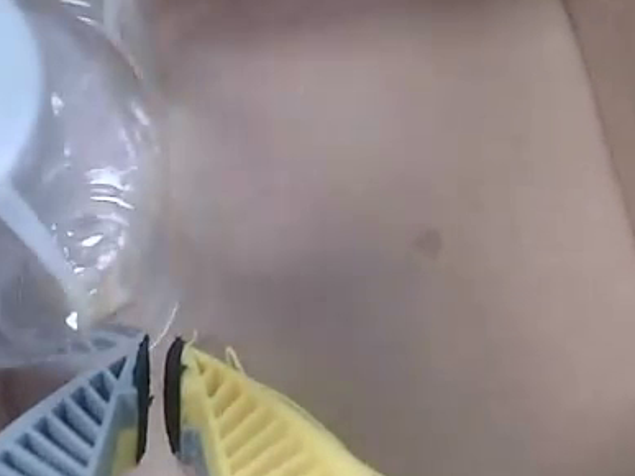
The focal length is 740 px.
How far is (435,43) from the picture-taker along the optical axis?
0.656ft

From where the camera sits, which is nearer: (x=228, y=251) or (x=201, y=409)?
(x=201, y=409)

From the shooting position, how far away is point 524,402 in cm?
18.4

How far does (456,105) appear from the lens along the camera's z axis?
197mm

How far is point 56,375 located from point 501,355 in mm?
105

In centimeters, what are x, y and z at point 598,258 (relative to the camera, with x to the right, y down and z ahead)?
(6.9, 0.5, 19.6)

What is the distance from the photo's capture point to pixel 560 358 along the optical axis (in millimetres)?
188

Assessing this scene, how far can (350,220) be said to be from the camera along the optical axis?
7.30 inches

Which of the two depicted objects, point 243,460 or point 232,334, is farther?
point 232,334

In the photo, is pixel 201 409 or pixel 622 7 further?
pixel 622 7

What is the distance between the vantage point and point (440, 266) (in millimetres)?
187

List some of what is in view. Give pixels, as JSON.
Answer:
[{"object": "capped bottle", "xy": [58, 220]}]

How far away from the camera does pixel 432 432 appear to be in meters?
0.178

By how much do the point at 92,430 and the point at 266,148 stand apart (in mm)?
98

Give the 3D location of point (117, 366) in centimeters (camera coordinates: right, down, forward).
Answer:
(-3.3, 2.2, 12.1)

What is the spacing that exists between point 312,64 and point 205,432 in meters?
0.113

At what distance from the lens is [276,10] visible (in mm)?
194

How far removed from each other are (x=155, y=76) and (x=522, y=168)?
0.096 meters
